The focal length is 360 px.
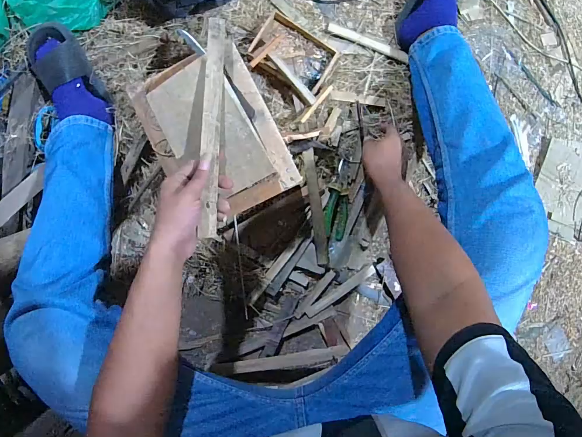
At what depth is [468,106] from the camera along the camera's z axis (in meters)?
0.52

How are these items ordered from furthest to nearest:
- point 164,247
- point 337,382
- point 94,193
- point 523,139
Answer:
point 523,139, point 94,193, point 337,382, point 164,247

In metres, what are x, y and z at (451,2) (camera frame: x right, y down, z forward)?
(0.351, -0.427, 0.593)

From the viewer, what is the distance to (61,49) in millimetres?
515

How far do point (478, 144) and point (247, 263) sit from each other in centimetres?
46.9

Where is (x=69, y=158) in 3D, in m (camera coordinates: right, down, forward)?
(-0.374, -0.100, 0.524)

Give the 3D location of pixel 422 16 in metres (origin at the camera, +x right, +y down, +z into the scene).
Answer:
(0.294, -0.412, 0.639)

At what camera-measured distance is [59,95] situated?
1.800 ft

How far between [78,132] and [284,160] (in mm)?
369

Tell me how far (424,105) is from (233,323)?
580 millimetres

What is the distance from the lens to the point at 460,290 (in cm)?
35.2

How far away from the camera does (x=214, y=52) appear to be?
0.47m

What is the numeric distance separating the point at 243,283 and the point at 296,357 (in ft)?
0.60

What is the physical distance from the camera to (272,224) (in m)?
0.71

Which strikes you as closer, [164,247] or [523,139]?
[164,247]

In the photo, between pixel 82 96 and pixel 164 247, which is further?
pixel 82 96

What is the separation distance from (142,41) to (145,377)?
0.59m

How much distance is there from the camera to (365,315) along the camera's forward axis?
806 mm

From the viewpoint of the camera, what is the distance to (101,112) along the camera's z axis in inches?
23.91

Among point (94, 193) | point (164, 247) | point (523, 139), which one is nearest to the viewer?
point (164, 247)

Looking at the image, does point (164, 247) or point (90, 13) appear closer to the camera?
point (164, 247)

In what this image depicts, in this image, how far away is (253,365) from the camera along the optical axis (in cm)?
70.3

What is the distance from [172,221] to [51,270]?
20.4 cm
